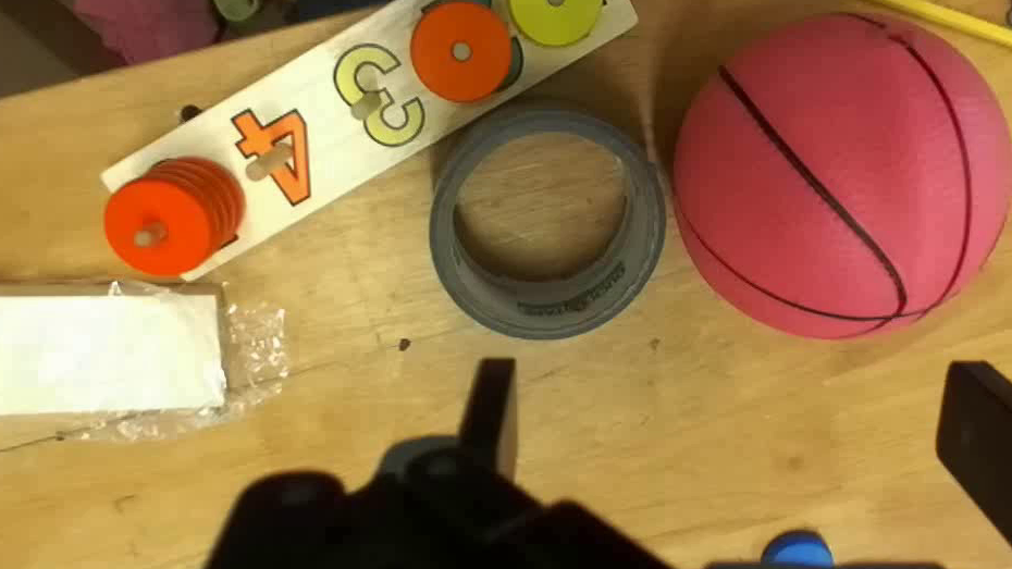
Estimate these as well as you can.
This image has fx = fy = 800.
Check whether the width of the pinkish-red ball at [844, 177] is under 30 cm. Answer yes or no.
Yes.
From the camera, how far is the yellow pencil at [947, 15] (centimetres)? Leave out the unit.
33.7
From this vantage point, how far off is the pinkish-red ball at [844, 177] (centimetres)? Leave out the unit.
24.4
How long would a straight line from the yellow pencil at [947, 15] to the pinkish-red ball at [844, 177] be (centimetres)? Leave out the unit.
14.3
